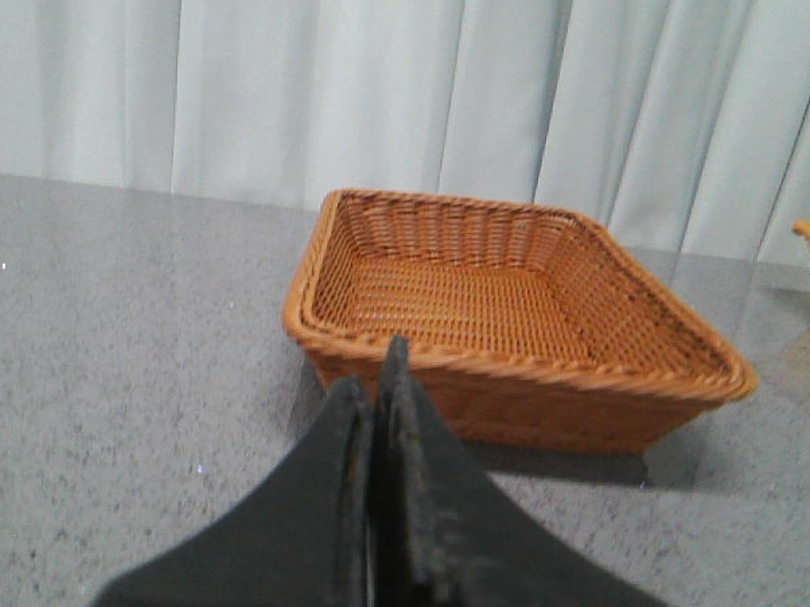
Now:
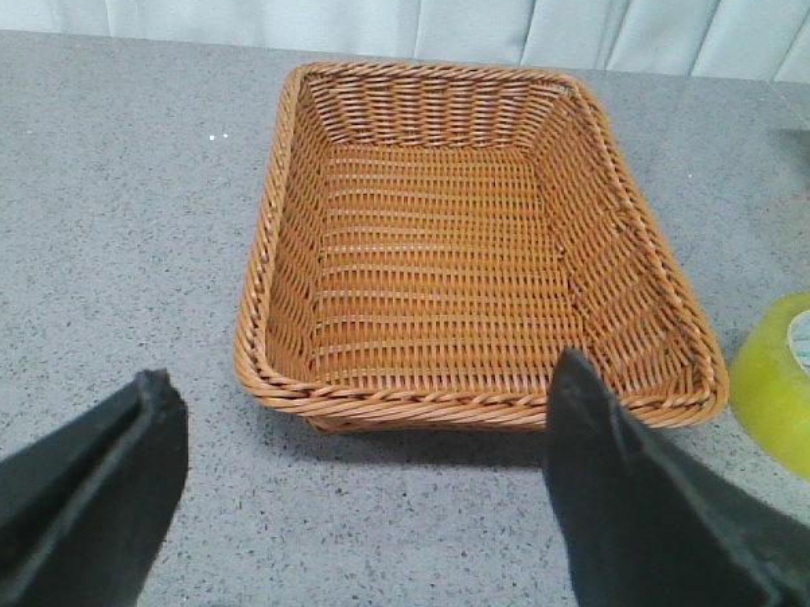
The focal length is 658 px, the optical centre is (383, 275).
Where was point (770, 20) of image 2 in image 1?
[744, 206]
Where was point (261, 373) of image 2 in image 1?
[307, 324]
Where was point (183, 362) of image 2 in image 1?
[216, 379]
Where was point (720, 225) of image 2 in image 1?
[727, 338]
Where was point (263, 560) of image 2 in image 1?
hidden
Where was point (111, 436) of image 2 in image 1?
on the gripper
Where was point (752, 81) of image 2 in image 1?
[737, 260]
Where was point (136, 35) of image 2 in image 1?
[193, 193]
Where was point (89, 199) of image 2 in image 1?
[139, 276]
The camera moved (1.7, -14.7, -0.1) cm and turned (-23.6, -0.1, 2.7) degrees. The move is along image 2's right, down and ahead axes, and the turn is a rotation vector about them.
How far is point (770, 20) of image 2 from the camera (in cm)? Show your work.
Match in image 1: (744, 206)
Lens distortion: small
Corrected for the turn = (744, 206) rotated by (23.6, 0.1, -2.7) degrees = (789, -120)
Disparity in y = -120 − 20 = -140 px
Pixels from centre = -120 − 275 = -395 px
Depth = (focal length × move down − pixels from centre × move ahead) / disparity = (658 × (-14.7) − (-395) × (-0.1)) / (-140) = (-9672.6 − 39.5) / (-140) = -9712.1 / (-140) = 69.4 cm
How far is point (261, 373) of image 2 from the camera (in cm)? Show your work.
Match in image 1: (307, 324)
Lens distortion: small
Corrected for the turn = (307, 324) rotated by (23.6, 0.1, -2.7) degrees = (300, 48)
Disparity in y = 48 − 373 = -325 px
Pixels from centre = 48 − 275 = -227 px
Depth = (focal length × move down − pixels from centre × move ahead) / disparity = (658 × (-14.7) − (-227) × (-0.1)) / (-325) = (-9672.6 − 22.7) / (-325) = -9695.3 / (-325) = 29.8 cm
